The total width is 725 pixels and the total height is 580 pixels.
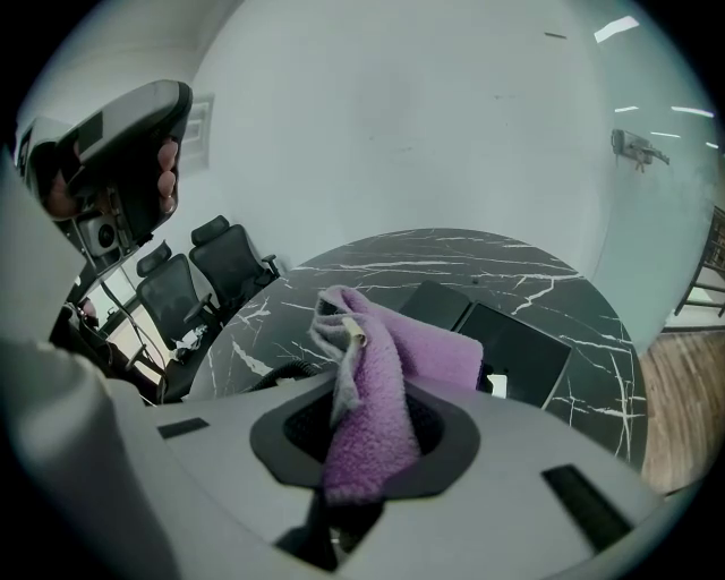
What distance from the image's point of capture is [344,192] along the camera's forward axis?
755 mm

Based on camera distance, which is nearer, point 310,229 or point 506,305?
point 506,305

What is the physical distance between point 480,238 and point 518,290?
0.23m

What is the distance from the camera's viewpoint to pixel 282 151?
2.480 feet

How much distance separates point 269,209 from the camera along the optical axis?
103.9 centimetres

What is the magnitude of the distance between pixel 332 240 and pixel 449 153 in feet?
2.29

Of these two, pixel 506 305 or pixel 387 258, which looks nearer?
pixel 506 305

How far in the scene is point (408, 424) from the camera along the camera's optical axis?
6.4 cm

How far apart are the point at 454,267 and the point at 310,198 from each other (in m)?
0.84

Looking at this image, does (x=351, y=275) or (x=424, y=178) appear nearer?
(x=351, y=275)

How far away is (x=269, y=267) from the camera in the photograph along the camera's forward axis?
1358mm

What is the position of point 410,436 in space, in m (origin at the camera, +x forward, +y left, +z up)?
(0.060, -0.020, -0.066)

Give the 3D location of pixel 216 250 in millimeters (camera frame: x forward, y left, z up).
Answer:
(1152, 1236, 301)

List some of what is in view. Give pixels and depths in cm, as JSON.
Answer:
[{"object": "black phone", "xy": [514, 351], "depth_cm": 7.7}, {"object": "purple cloth", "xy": [378, 380], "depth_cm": 7.7}]

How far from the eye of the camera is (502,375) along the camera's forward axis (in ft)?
0.25

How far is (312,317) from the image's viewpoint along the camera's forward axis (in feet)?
1.00

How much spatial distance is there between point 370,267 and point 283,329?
0.774ft

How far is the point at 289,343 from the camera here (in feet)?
0.86
